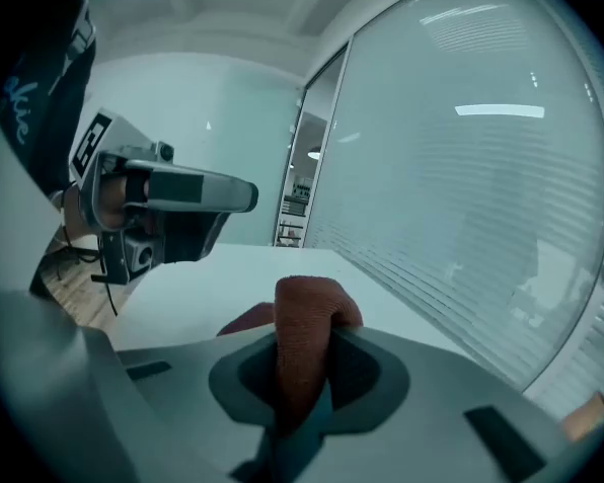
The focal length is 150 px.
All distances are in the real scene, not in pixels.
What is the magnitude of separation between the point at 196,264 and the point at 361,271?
51.4 cm

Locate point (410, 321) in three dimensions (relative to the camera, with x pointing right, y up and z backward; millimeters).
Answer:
(247, -184, -276)

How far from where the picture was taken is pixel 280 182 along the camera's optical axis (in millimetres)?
1713

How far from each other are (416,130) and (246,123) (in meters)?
1.620

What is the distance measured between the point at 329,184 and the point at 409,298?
646mm

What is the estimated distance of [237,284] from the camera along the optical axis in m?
0.321

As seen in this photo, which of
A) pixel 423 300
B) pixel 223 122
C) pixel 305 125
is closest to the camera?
pixel 423 300

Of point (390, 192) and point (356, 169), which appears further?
point (356, 169)

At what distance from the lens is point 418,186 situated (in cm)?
34.3

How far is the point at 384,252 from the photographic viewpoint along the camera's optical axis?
1.458 feet

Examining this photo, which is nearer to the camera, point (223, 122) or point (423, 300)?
point (423, 300)

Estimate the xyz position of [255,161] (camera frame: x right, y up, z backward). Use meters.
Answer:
(-0.503, 0.861, -1.523)

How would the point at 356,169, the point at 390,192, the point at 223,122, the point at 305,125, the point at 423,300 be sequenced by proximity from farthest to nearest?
1. the point at 305,125
2. the point at 223,122
3. the point at 356,169
4. the point at 390,192
5. the point at 423,300

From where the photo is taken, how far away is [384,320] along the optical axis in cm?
27.8

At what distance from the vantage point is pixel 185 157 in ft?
4.119

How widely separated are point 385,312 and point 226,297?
0.347 meters

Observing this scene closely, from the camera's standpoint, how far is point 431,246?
1.003 ft

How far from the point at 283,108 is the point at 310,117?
49.3 centimetres

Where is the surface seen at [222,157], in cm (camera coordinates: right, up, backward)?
(-82.8, 86.6, -138.8)

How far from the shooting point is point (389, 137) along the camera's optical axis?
0.424 m

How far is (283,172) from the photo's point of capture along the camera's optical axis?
1681mm

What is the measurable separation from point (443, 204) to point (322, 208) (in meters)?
0.606
